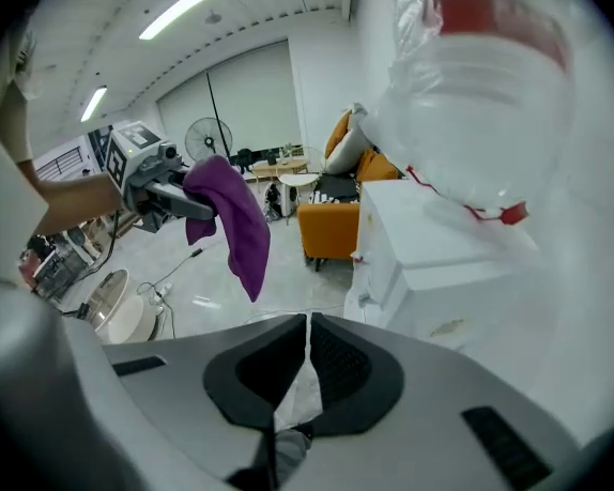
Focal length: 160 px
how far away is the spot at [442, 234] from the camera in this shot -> About 18 cm
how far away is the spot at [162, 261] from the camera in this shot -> About 165 cm
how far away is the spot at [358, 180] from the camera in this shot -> About 140 cm
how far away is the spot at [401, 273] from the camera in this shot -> About 17 cm
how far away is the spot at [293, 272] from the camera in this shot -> About 128 cm
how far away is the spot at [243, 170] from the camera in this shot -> About 298 cm
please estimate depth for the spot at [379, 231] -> About 25 cm
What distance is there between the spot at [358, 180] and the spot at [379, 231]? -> About 134 cm
